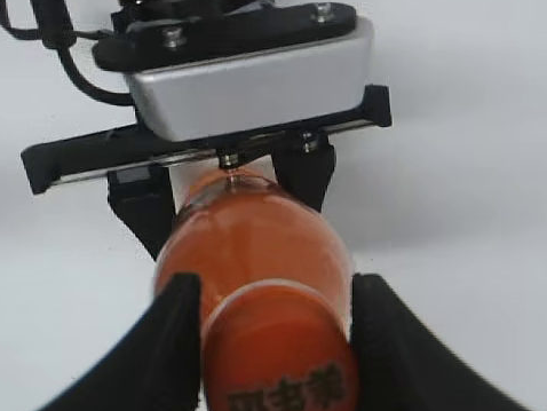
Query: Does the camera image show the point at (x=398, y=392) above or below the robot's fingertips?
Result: The point at (x=398, y=392) appears below the robot's fingertips in the camera image.
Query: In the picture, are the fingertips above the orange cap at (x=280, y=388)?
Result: Yes.
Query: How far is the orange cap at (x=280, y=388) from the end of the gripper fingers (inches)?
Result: The fingertips are 0.8in from the orange cap at (x=280, y=388).
